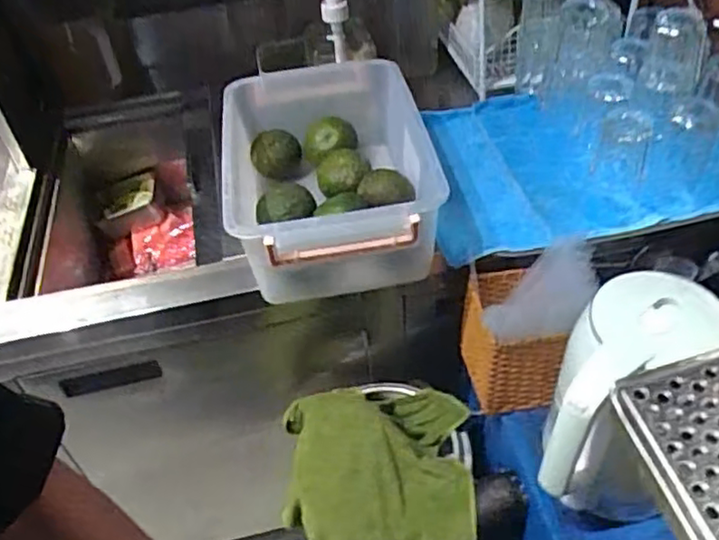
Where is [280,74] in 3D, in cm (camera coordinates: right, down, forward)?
(-12.3, -30.3, 104.7)

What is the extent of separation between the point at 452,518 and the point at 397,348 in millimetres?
347

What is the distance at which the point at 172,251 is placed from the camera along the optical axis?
4.345 ft

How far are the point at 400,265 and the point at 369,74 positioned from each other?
353 millimetres

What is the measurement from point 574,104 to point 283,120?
0.437 metres

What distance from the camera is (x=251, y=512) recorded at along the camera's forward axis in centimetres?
136.7

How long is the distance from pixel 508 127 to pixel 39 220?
0.758 meters

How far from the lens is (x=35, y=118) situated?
126.1cm

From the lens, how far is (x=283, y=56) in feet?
4.418

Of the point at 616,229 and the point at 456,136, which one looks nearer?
the point at 616,229

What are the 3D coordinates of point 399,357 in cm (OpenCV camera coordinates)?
(7.0, 15.3, 117.7)

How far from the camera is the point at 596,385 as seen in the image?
0.609 meters

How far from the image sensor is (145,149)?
1327 millimetres

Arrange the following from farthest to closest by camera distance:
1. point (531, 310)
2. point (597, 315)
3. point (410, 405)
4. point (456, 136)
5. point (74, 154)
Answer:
point (74, 154)
point (456, 136)
point (410, 405)
point (531, 310)
point (597, 315)

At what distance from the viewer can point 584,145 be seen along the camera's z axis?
3.177 feet

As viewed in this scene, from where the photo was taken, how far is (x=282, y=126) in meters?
1.051

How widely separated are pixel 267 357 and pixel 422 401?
0.796ft

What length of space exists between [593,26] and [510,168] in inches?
8.77

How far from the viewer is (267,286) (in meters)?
0.858

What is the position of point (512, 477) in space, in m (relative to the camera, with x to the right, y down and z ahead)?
(0.202, 0.275, 0.892)

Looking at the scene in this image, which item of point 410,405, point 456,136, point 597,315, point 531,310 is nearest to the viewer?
point 597,315

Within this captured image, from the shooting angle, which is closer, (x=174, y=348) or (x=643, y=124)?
(x=643, y=124)

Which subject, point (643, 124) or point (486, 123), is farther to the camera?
point (486, 123)
